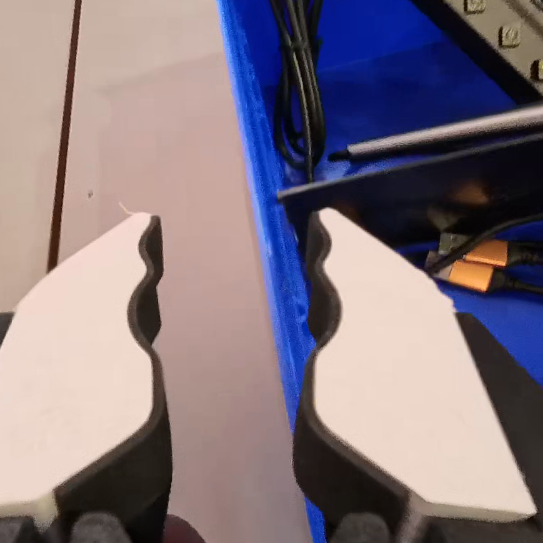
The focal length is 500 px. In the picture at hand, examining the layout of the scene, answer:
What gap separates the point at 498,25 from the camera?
229mm

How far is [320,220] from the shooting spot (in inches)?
4.74

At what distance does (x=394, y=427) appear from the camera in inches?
2.88

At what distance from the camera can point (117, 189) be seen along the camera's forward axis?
1.012 ft

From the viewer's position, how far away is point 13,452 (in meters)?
0.066

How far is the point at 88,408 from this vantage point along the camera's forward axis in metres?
0.072

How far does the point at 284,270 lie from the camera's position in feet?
0.600

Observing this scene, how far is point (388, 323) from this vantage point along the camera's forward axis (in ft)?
0.299

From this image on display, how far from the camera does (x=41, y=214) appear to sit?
12.72 inches
